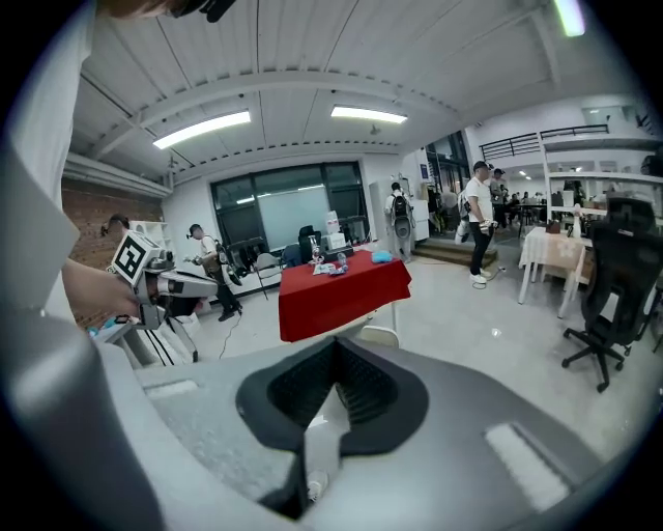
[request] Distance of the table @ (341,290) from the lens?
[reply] 915 millimeters
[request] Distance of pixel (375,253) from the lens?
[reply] 1090 millimeters
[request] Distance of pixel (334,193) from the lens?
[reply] 3707 millimeters
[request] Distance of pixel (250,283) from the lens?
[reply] 3082 millimeters
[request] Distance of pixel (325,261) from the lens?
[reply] 1331 millimeters
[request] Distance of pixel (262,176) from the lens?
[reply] 3131 millimeters
